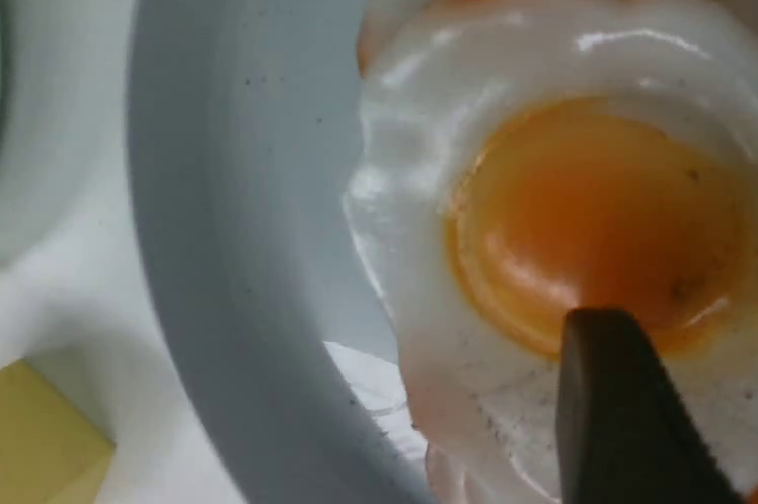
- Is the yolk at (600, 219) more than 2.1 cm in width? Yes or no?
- Yes
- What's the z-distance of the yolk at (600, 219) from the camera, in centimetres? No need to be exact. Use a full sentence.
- The z-distance from the camera to the yolk at (600, 219) is 12 cm.
